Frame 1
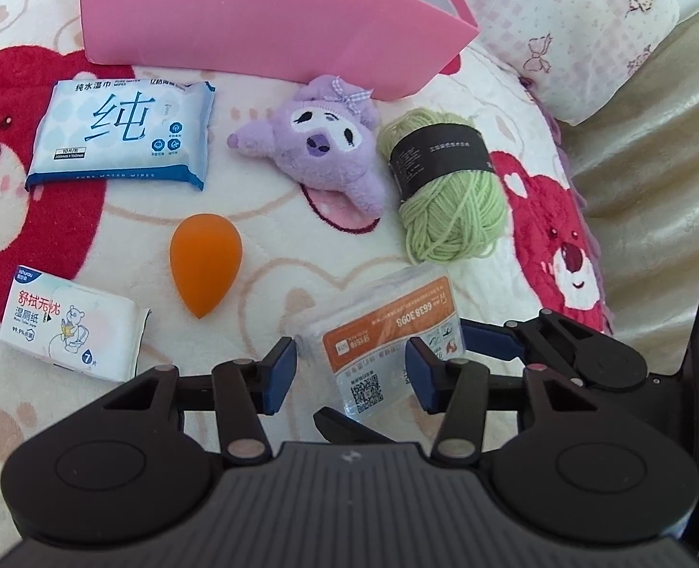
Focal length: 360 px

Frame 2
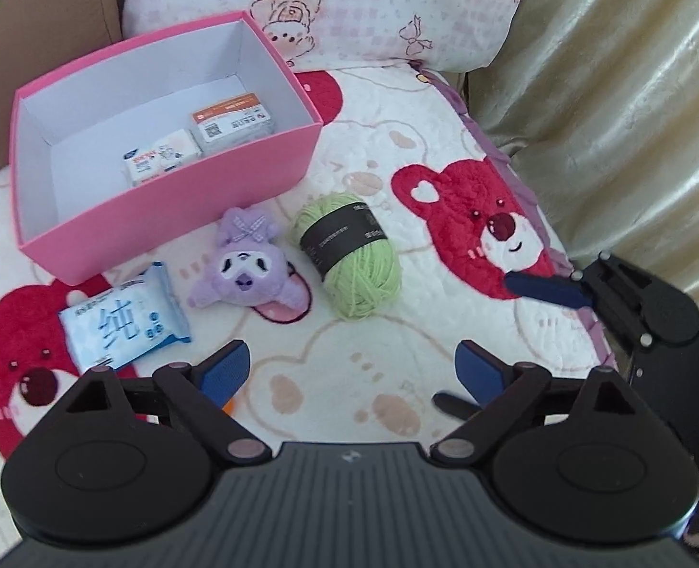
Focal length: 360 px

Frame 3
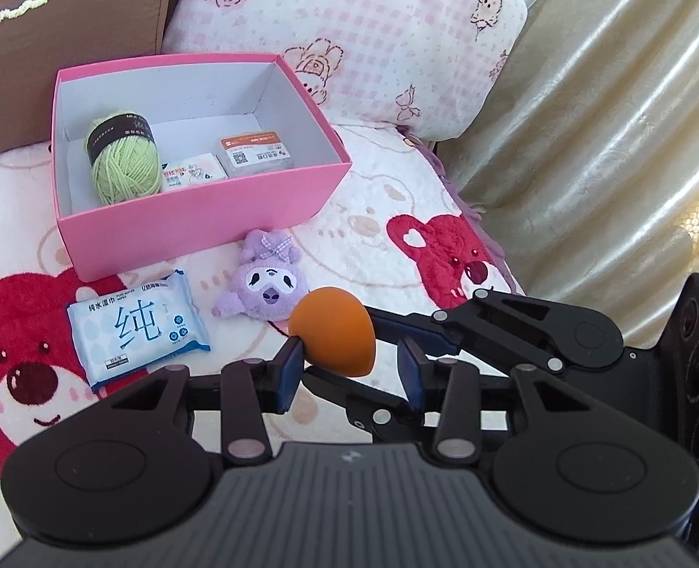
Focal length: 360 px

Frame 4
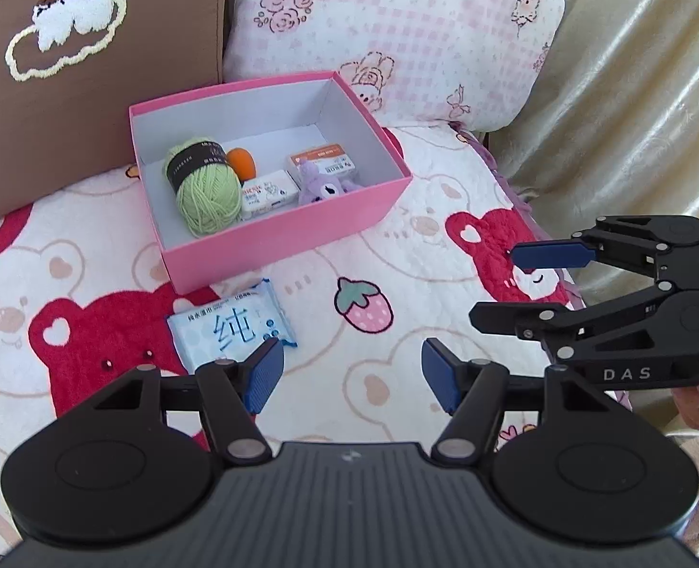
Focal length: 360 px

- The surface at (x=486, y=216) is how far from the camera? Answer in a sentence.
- It's roughly 21.9 in from the lens.
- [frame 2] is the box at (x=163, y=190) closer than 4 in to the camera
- No.
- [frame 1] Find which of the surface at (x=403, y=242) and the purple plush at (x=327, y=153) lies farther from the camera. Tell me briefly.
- Probably the surface at (x=403, y=242).
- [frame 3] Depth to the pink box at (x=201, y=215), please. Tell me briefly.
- 11.6 in, roughly.
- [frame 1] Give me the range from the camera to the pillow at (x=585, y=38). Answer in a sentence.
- It's about 14.2 in away.
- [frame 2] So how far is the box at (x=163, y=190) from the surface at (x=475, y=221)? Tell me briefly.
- About 14.2 in, straight-line.
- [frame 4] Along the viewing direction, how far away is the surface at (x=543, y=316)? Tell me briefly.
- Looks like 5.8 in.
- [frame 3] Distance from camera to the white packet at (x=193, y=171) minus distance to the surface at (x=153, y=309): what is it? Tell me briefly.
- by 3.0 in
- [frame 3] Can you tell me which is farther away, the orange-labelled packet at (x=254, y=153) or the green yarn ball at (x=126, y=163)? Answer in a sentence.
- That would be the orange-labelled packet.
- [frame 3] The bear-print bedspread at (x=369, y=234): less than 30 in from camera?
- Yes.
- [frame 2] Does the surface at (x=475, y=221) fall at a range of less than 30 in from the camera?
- Yes.
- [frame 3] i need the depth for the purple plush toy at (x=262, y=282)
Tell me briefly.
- Close to 13.2 in.
